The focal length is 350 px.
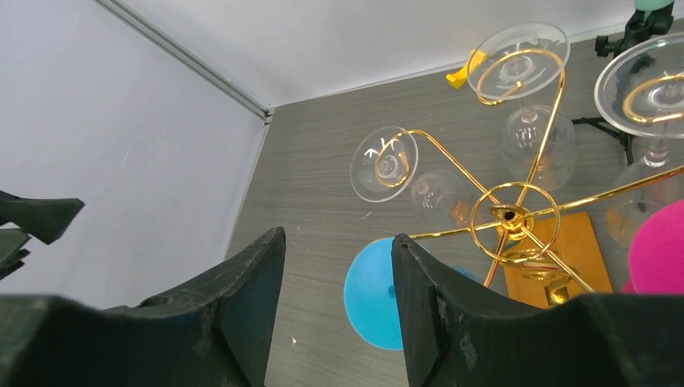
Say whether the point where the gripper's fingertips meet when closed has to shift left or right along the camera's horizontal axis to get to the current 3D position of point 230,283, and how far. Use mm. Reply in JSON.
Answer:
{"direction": "left", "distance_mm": 24}

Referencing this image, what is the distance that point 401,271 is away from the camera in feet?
0.38

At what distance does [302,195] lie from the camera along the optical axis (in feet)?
2.79

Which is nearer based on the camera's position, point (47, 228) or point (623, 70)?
point (623, 70)

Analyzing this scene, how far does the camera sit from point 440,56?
0.73 metres

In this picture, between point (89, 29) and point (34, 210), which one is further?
point (89, 29)

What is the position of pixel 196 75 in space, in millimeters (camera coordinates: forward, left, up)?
(959, 409, 330)

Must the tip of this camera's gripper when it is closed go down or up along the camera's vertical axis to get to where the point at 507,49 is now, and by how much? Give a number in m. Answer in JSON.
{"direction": "up", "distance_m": 0.128}

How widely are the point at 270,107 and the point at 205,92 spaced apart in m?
0.20

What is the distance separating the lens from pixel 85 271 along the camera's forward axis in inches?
29.94

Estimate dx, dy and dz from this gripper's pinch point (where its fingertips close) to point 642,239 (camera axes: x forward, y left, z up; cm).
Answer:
(1.7, -14.7, -0.5)

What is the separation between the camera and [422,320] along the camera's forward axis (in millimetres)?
87

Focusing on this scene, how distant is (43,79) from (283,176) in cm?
53.5

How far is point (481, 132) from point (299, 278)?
18.51 inches

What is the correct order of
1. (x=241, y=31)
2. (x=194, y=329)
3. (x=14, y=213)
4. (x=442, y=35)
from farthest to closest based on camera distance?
(x=241, y=31) > (x=442, y=35) > (x=14, y=213) > (x=194, y=329)

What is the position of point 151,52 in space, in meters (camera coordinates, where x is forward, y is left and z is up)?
(0.862, 0.481, 0.356)

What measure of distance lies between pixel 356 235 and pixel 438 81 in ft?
1.19

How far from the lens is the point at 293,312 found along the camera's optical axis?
2.400ft

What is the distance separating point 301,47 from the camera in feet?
2.65

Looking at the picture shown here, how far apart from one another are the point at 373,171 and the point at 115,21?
0.83m

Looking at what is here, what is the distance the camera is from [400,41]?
0.72m

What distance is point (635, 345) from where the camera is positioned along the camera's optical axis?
31 millimetres

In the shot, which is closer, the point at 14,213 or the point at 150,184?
the point at 14,213

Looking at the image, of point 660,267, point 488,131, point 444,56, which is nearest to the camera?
point 660,267

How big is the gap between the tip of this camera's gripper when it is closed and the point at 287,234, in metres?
0.70

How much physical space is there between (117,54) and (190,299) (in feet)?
3.12

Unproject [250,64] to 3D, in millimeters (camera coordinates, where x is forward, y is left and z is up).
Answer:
(910, 245, 340)
